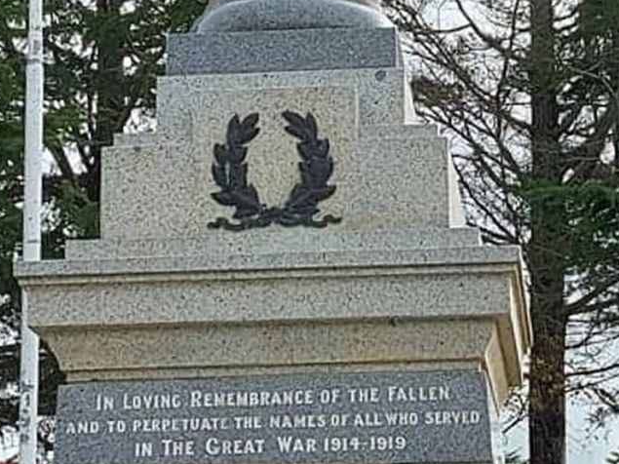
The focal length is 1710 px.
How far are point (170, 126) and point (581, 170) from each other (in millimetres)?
11856

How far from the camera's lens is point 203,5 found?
18.4 metres

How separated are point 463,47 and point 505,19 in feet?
1.88

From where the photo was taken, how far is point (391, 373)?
5.81m

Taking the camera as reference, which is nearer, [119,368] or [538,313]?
[119,368]

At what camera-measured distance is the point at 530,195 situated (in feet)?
51.7

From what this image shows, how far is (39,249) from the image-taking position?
1421 centimetres

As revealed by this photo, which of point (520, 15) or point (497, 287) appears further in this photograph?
point (520, 15)

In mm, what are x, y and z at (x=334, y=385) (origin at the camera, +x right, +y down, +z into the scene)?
(86, 520, 5811)

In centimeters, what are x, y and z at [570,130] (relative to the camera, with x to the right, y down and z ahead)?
(277, -108, 1826)

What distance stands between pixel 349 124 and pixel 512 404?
12.4 m

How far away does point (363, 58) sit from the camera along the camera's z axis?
6.36 m

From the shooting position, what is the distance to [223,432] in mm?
5776

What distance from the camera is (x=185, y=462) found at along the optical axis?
227 inches

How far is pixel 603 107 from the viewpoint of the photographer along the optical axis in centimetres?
1789

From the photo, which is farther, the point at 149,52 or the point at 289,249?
the point at 149,52

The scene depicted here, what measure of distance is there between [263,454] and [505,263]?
3.38 feet

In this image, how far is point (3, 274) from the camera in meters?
17.1

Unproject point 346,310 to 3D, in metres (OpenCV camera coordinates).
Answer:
(0.12, 0.26, 5.77)

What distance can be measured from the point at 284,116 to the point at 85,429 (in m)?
1.32

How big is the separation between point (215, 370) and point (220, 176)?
0.71m
